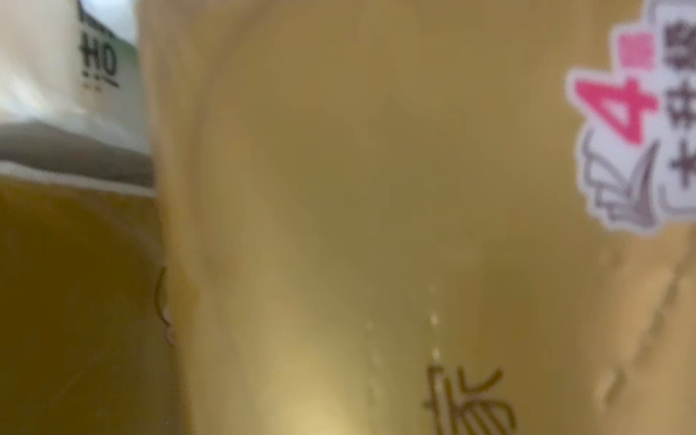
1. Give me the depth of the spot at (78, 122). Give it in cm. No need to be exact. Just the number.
11
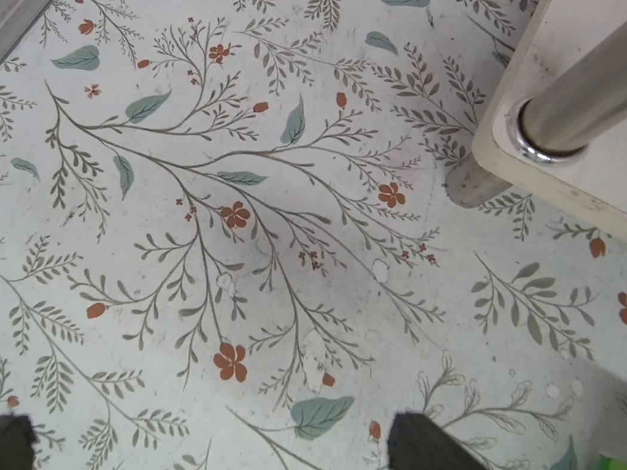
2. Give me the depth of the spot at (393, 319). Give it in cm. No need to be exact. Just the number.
23
